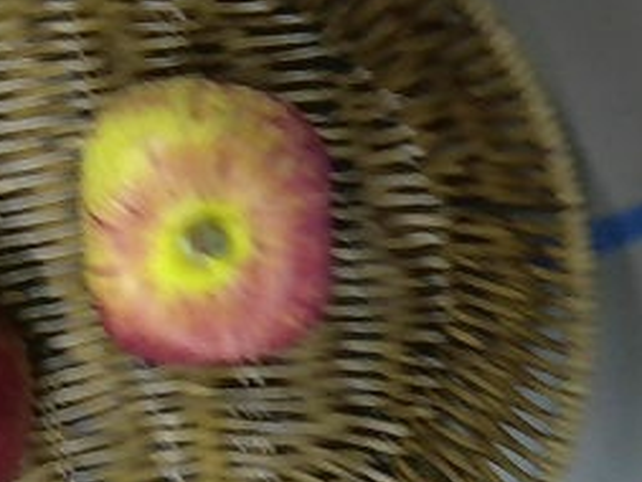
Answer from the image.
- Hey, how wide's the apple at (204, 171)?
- About 5.6 centimetres.
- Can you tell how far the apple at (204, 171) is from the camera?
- About 26.2 centimetres.
